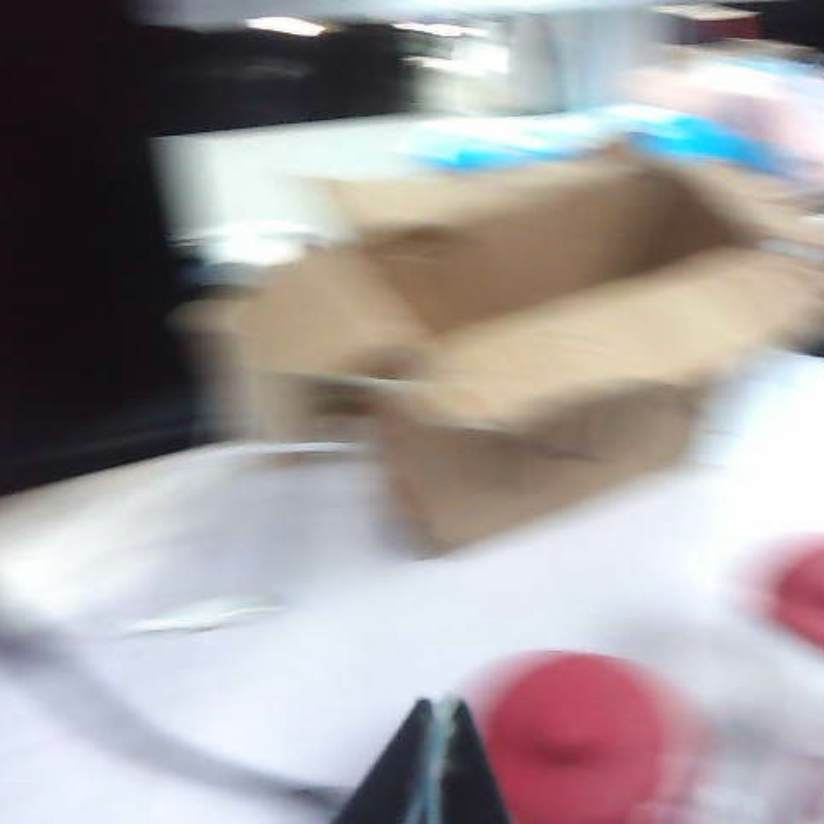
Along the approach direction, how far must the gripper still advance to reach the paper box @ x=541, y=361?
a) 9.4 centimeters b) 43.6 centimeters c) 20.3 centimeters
c
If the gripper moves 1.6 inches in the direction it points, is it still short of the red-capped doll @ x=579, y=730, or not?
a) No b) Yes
b
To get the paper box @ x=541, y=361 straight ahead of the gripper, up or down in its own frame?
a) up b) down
b
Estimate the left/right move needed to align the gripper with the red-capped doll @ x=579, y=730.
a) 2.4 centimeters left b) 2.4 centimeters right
b
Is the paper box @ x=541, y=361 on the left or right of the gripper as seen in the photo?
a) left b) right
b
